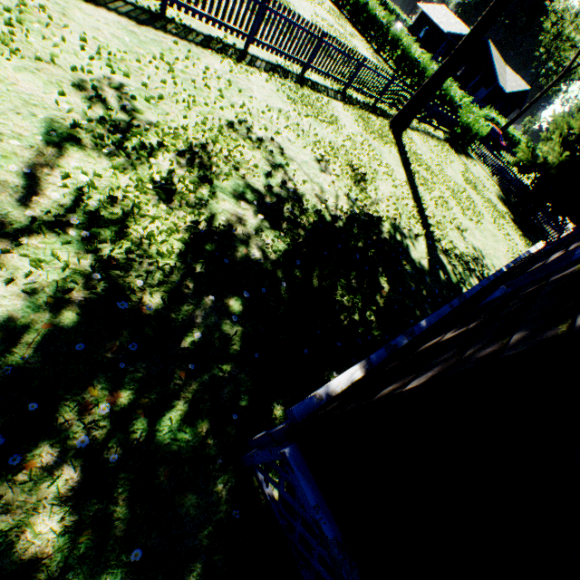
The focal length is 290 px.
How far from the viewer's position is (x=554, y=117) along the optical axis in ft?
59.6

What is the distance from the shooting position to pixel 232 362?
11.1 ft

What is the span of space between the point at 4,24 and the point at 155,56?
2299 millimetres

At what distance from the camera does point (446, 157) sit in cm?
1681

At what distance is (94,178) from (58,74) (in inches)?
81.6

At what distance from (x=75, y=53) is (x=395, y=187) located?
8387mm

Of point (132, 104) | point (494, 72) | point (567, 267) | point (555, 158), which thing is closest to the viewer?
point (567, 267)

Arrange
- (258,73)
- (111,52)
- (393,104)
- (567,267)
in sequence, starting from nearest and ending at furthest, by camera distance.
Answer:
(567,267) → (111,52) → (258,73) → (393,104)

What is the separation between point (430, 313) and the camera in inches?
253

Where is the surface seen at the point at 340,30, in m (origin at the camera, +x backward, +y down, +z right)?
(-20.52, -18.37, 3.56)

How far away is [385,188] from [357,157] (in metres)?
1.33

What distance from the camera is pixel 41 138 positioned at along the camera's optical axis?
11.5 ft

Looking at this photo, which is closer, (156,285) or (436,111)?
(156,285)

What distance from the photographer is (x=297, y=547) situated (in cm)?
263

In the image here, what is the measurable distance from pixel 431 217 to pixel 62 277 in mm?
10186

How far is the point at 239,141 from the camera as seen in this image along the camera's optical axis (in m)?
5.87

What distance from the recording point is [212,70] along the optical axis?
697 centimetres

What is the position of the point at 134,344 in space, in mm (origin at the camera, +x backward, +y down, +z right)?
(-2893, 547, -1550)

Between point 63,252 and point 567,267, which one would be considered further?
point 63,252

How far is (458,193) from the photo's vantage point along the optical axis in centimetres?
1369

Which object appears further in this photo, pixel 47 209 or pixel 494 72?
pixel 494 72

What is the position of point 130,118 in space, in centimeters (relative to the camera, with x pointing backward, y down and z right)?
(-462, -273, -253)

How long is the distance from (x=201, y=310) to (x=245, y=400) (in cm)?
117
